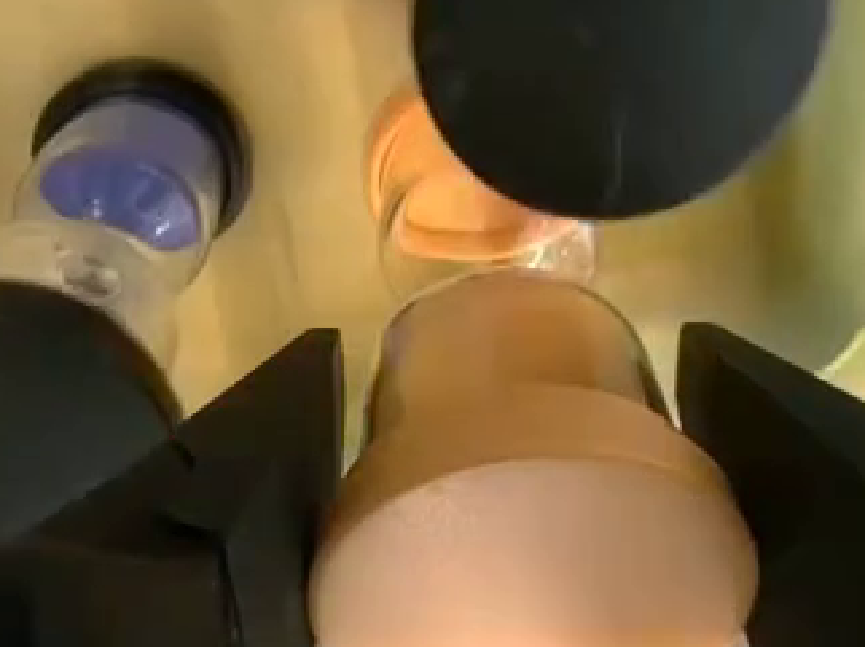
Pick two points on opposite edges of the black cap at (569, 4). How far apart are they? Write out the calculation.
Actual span ≈ 4.3 cm
Edge pixels: (415, 4), (828, 4)
Span in the image = 828 - 415 = 413 px
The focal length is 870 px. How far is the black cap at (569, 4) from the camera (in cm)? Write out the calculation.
Depth = focal length * actual span / span in the image = 870 * 4.3 / 413 = 9.1 cm
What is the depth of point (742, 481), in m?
0.08
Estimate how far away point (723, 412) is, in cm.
8.9
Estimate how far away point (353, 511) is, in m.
0.07
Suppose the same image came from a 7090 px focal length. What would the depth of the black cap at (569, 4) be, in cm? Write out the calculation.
Depth = focal length * actual span / span in the image = 7090 * 4.3 / 413 = 73.8 cm
